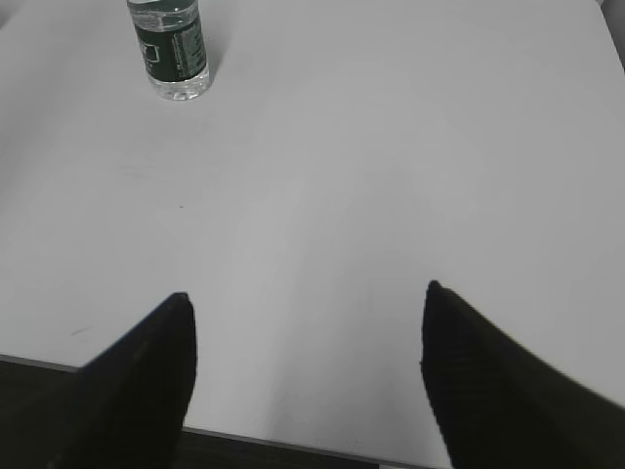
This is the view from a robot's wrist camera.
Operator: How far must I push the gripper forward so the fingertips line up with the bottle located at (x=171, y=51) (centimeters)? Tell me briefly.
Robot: 33.8cm from the fingertips.
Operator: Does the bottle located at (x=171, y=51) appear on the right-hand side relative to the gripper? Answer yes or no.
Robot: no
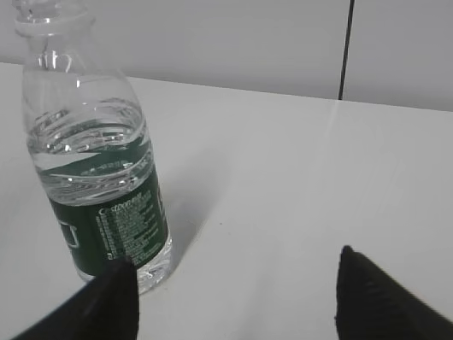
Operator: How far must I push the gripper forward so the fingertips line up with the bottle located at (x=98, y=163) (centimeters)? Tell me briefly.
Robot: 8.9cm from the fingertips.
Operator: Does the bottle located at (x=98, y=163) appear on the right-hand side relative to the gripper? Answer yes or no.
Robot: no
